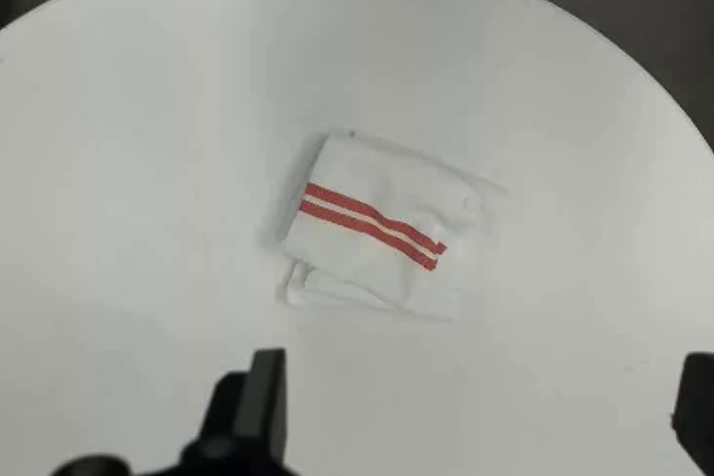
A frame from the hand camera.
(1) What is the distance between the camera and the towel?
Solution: ~61.9 cm
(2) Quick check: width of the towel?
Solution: ~16.1 cm
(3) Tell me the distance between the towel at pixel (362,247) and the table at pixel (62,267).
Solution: ~27.0 cm
